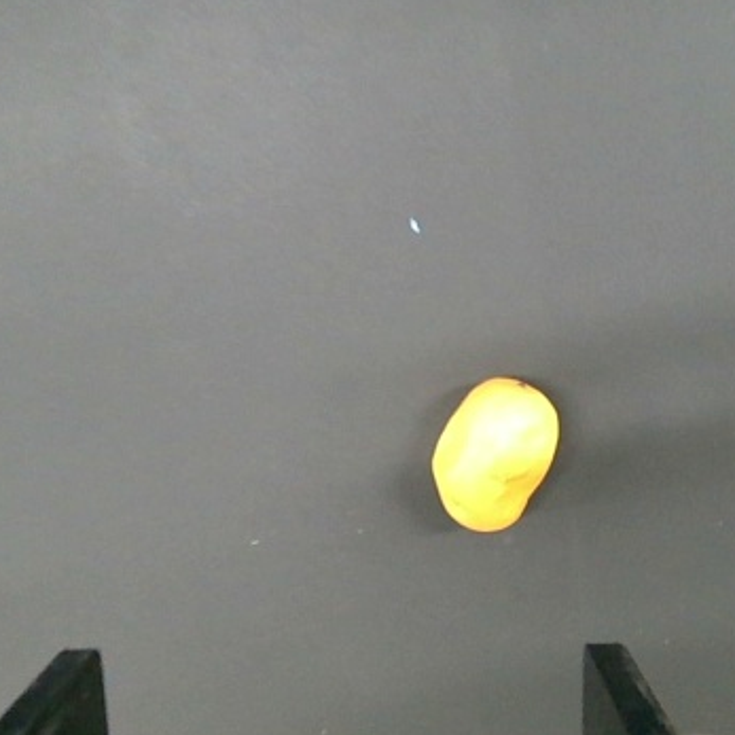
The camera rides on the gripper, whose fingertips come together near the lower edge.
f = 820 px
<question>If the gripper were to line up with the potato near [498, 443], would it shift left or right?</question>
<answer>right</answer>
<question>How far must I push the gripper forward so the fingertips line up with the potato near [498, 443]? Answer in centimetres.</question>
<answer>28.1 cm</answer>
